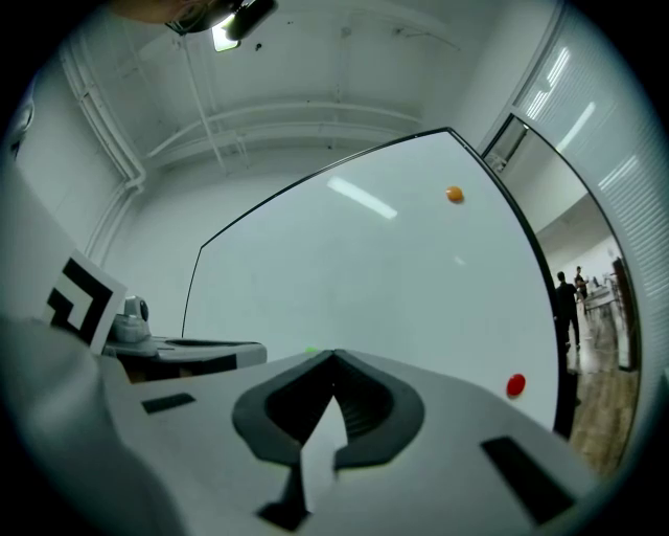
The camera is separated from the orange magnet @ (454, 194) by 9.0 inches.
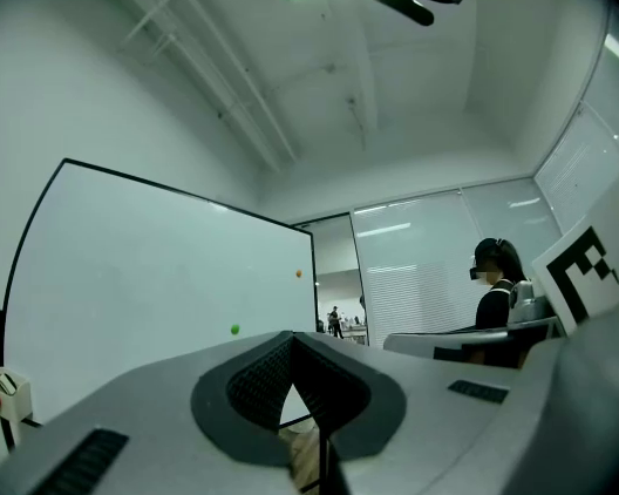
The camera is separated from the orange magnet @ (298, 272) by 31.9 inches.
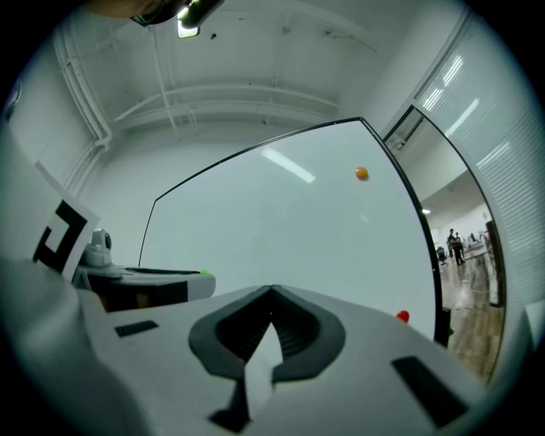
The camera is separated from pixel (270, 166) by 14.7 inches.
